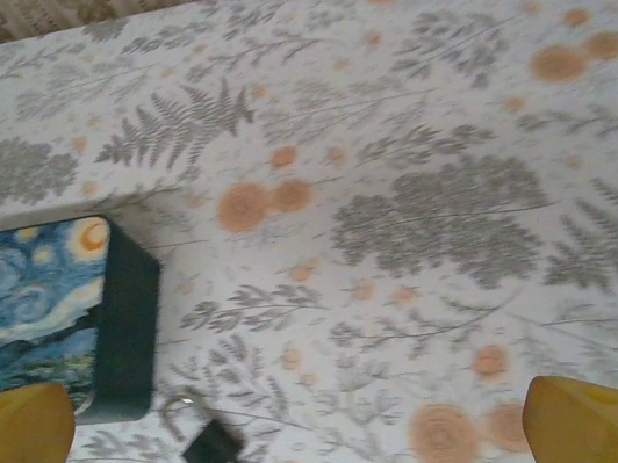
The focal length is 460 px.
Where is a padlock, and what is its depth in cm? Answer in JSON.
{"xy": [210, 455], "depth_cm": 28.7}
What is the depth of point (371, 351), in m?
0.30
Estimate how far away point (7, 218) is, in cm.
42.4
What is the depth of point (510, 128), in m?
0.35
